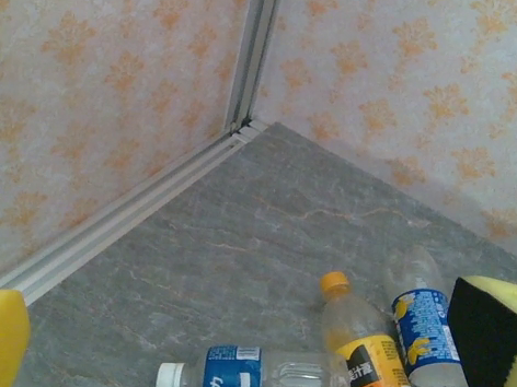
Query: Is it the blue-and-yellow-labelled bottle @ (424, 316) or the white-capped blue-labelled bottle @ (248, 376) that is closer to the gripper's fingertips?
Result: white-capped blue-labelled bottle
Query: What is the camera-frame offset (left/right, up/down, forward/back) of the blue-and-yellow-labelled bottle @ (424, 316) relative to the orange-capped bottle @ (357, 339)? Use centimeters. Count left and up and forward as positive.
Result: (-7.7, 0.7, 3.3)
